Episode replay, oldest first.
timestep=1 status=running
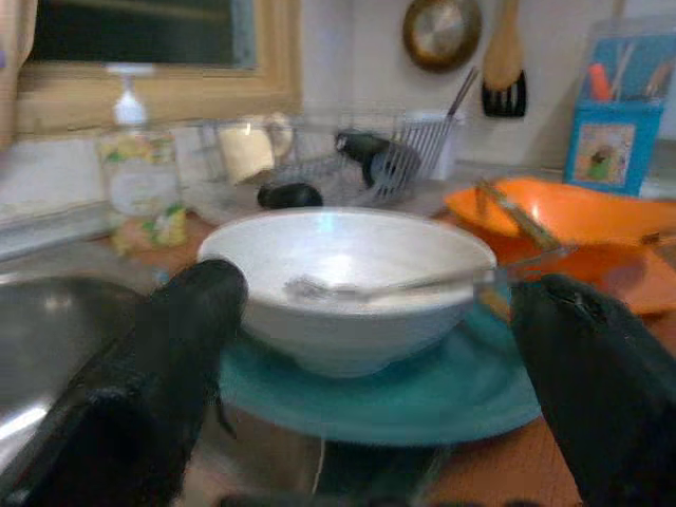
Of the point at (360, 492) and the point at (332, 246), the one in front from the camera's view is the point at (360, 492).
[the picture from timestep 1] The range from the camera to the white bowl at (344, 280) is 31.0 centimeters.
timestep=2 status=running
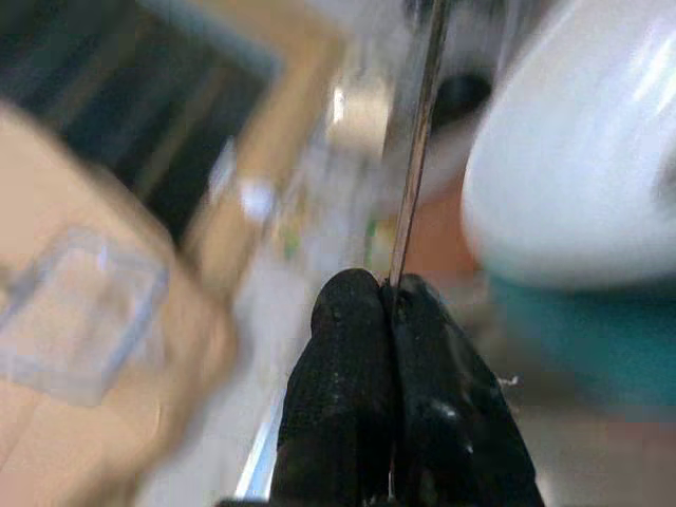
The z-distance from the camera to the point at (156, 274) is 40.1 centimeters.
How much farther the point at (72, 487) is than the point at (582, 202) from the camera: 19.9 centimeters.
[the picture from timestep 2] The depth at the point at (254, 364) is 44.6 centimeters.
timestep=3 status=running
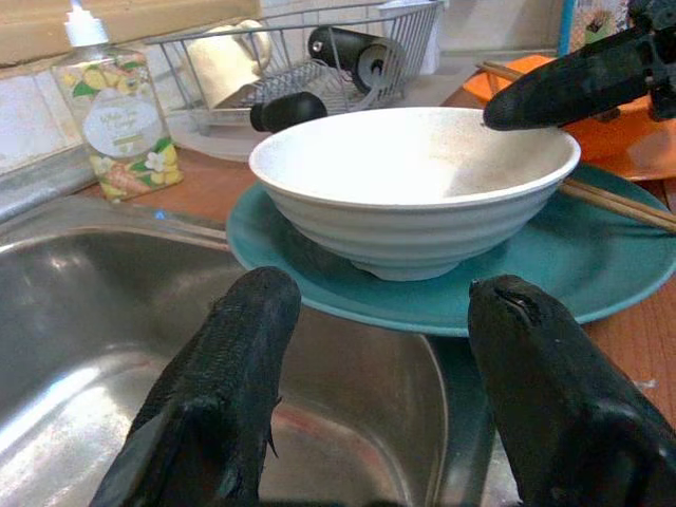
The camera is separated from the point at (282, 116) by 41.5 centimeters.
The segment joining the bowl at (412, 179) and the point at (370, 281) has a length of 9.6 centimeters.
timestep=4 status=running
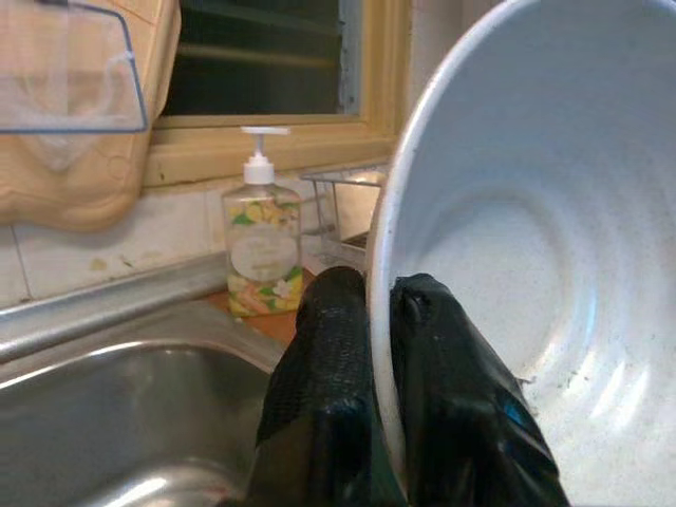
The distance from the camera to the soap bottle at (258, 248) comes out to 41.3 centimeters.
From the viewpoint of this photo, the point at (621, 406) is 14.3 centimeters away.
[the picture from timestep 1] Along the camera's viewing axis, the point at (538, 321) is 8.6 centimeters out.
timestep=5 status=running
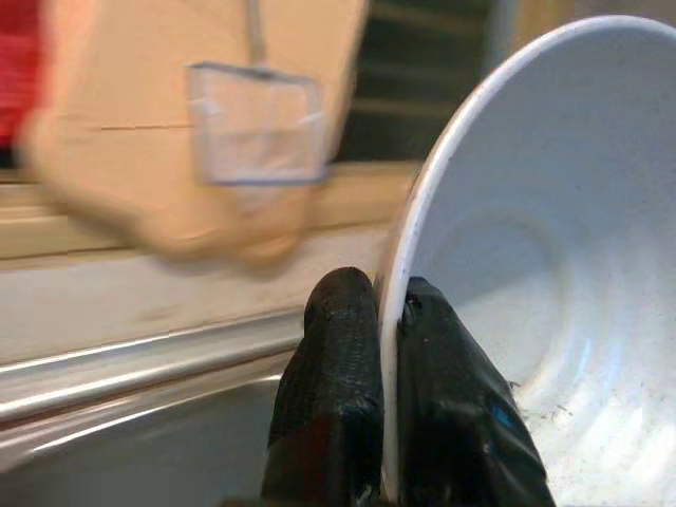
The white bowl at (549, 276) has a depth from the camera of 14.9 centimeters.
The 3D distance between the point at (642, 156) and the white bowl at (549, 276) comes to 4.7 centimeters.
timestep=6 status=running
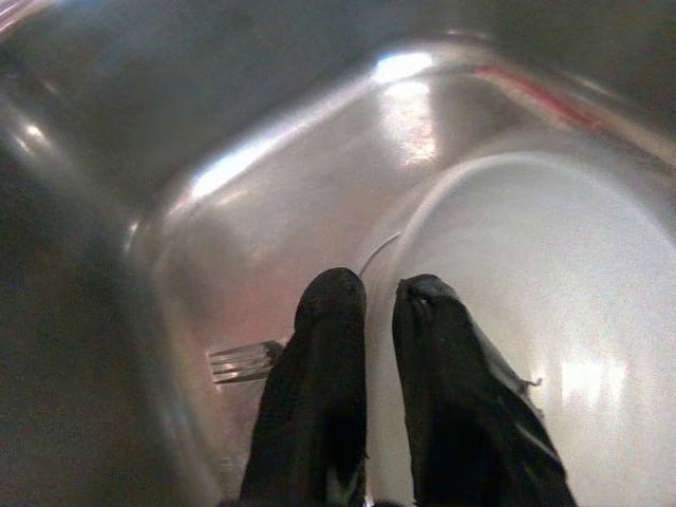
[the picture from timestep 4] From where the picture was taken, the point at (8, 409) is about 31.6 centimeters away.
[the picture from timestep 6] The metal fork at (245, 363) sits 25.3 centimeters from the camera.
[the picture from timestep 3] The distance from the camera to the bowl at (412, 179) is 27.9 centimeters.
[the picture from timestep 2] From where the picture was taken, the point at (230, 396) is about 42.8 centimeters away.
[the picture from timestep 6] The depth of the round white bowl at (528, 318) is 15.4 centimeters.
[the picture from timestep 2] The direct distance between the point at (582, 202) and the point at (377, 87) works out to 33.5 centimeters.
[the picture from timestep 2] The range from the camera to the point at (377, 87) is 45.1 centimeters.
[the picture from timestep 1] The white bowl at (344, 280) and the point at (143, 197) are 25.3 centimeters apart.
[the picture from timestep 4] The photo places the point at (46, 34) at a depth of 33.4 centimeters.
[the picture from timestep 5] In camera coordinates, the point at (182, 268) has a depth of 42.2 centimeters.
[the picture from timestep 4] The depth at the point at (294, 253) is 43.0 centimeters.
